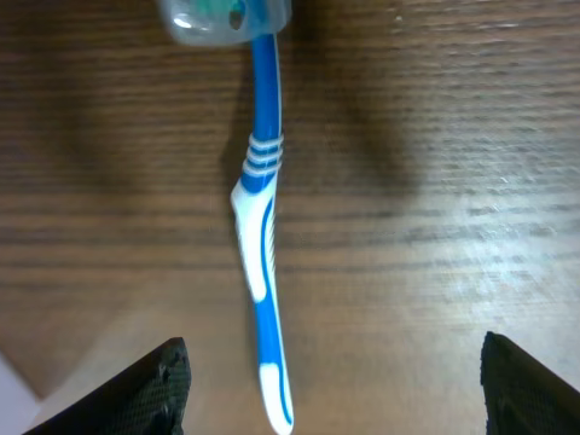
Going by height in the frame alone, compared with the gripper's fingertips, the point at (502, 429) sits lower.
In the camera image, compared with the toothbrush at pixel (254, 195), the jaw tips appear lower.
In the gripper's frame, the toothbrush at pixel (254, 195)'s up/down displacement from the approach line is 0.035 metres up.
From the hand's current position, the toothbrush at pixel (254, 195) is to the left.
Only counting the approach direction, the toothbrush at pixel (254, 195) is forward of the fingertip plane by 0.021 metres.
